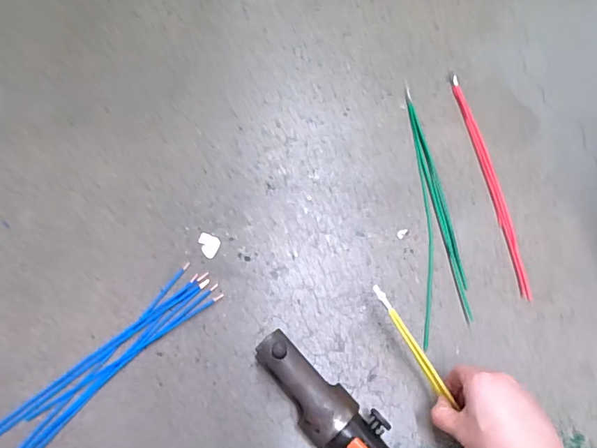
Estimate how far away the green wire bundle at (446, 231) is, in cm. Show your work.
Endpoints: (407, 86), (426, 350)
Real size: about 38.3 cm
Size in pixels = sqrt((426 - 407)^2 + (350 - 86)^2) = 265 px
Focal length: about 460 px
Depth = focal length * real size / size in pixels = 460 * 38.3 / 265 = 66.5 cm
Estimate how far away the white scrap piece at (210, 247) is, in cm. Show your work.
Endpoints: (215, 236), (206, 257)
Real size: about 3.2 cm
Size in pixels = sqrt((215 - 206)^2 + (257 - 236)^2) = 23 px
Depth = focal length * real size / size in pixels = 460 * 3.2 / 23 = 64.0 cm
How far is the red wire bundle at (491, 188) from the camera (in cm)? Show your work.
Endpoints: (454, 74), (531, 300)
Real size: about 35.6 cm
Size in pixels = sqrt((531 - 454)^2 + (300 - 74)^2) = 239 px
Depth = focal length * real size / size in pixels = 460 * 35.6 / 239 = 68.5 cm
